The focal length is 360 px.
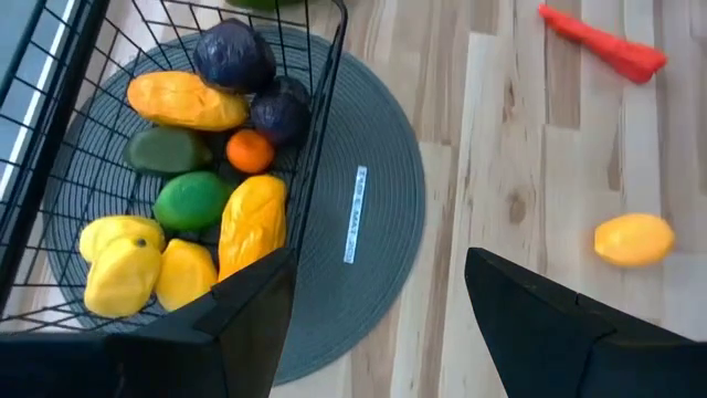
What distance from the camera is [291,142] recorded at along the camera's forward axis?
0.33m

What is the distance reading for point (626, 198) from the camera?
377 mm

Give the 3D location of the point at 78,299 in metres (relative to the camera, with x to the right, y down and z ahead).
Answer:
(-0.257, 0.090, 0.328)

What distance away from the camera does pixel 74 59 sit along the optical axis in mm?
371

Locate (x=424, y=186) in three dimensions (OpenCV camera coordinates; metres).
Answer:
(0.071, -0.016, 0.368)

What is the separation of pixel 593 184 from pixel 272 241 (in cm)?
33.8

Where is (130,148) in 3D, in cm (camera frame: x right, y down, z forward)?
(-20.1, -4.8, 31.7)

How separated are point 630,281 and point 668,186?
0.383ft

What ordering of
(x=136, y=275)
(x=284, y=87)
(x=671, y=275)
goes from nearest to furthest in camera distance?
(x=136, y=275), (x=284, y=87), (x=671, y=275)

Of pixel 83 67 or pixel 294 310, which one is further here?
pixel 83 67

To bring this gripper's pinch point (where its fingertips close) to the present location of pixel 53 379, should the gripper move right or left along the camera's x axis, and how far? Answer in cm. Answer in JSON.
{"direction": "left", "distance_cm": 4.0}

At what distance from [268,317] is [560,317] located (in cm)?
6.0

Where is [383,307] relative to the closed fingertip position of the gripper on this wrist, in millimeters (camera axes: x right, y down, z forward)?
(16, 81, 231)

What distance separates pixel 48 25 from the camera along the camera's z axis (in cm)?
37.8

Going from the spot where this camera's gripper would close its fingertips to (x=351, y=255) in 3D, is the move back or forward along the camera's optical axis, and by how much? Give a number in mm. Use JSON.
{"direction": "forward", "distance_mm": 240}

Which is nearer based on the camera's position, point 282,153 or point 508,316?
point 508,316

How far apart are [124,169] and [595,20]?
0.56 metres

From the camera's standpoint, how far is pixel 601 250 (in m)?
0.34

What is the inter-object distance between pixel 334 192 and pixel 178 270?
0.16m

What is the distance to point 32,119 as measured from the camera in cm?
35.2

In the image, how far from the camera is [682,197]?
0.38 metres

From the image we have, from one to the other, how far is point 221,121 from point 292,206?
0.10m

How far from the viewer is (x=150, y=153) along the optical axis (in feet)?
1.04

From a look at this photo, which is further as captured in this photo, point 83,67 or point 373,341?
point 83,67

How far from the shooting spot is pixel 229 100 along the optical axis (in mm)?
320

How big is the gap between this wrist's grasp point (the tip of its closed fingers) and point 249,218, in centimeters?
21.6

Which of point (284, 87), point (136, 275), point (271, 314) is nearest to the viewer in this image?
point (271, 314)
